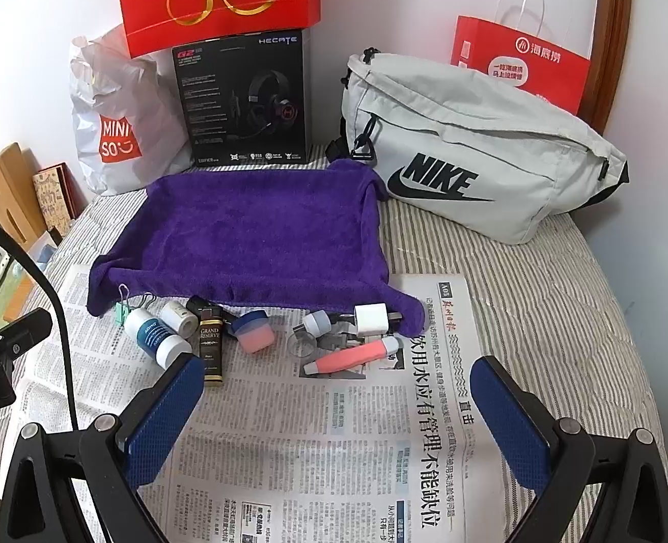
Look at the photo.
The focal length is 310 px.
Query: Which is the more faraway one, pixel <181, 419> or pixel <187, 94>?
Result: pixel <187, 94>
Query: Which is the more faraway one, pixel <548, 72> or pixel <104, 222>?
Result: pixel <104, 222>
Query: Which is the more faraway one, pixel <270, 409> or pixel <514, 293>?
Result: pixel <514, 293>
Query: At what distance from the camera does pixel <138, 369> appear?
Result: 26.5 centimetres
